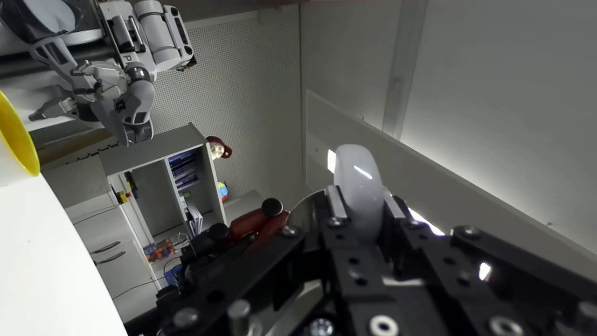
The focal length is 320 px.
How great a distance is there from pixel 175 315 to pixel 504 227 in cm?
188.7

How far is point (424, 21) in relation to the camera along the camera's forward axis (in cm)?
187.3

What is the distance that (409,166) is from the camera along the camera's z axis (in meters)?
2.005

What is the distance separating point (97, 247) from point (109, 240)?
0.079 meters

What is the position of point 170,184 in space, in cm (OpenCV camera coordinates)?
(-95.2, 12.8, 246.7)

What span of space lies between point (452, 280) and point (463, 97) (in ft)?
6.583

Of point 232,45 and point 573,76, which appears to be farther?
point 232,45

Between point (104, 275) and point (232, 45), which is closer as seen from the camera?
point (104, 275)

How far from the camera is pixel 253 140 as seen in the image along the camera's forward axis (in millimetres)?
3083

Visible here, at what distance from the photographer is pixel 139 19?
5.253 feet

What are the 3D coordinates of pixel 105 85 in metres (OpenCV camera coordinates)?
(-0.604, -0.262, 1.023)

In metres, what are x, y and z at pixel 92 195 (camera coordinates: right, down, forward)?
(-1.230, 0.172, 1.948)

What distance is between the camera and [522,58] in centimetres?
149.8

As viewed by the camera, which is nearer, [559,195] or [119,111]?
[119,111]

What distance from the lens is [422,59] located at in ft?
6.458

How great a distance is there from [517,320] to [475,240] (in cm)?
4.6

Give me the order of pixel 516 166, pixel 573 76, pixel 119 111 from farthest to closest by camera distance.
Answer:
pixel 516 166, pixel 573 76, pixel 119 111

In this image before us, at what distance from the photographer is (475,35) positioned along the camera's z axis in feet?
5.412

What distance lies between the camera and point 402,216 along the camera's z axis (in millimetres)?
130

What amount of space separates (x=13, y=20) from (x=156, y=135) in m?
1.367

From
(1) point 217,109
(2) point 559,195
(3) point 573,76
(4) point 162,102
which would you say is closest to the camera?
(3) point 573,76

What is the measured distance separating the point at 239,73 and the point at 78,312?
7.990 ft

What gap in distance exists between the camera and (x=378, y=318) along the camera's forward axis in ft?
0.235
